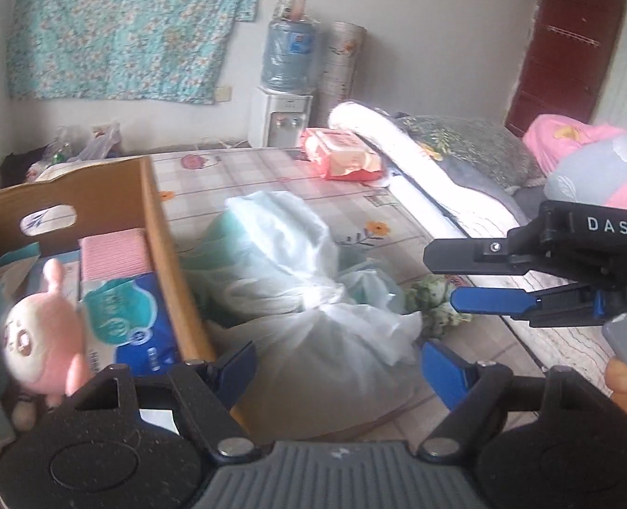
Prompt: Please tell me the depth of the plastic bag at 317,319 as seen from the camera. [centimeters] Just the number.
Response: 25.3

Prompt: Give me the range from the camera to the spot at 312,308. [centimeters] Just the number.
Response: 25.8

